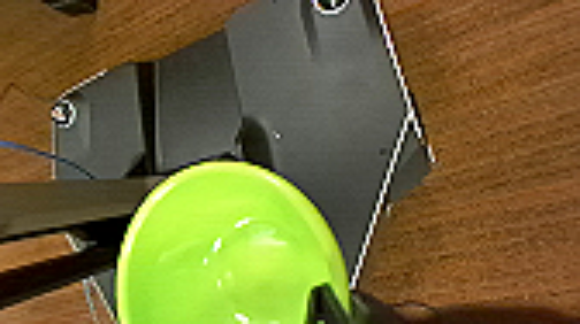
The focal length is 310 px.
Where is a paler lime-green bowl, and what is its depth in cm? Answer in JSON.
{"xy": [229, 249], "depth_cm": 17.3}
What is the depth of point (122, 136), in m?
0.556
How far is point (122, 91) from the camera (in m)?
0.569
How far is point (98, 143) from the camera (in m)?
0.575
